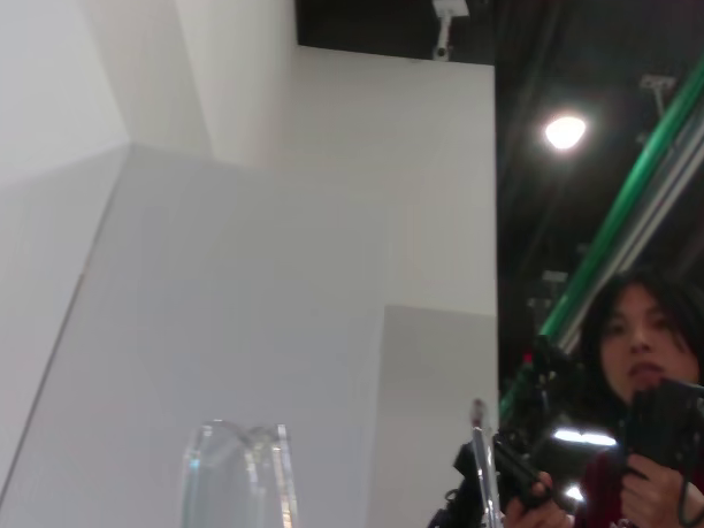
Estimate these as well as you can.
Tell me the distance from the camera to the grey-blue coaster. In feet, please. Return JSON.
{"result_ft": null}
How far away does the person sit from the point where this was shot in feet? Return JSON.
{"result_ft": 3.9}
